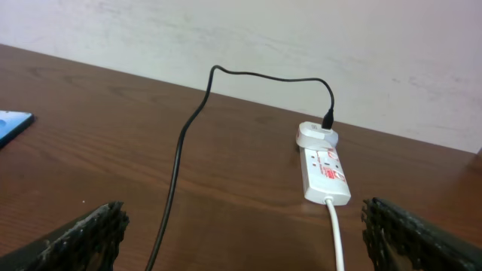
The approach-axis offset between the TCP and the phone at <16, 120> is 27 centimetres.
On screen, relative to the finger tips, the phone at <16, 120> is higher.
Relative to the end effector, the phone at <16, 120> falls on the left.
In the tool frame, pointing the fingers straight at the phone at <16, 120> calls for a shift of 34 centimetres to the left and 6 centimetres down.
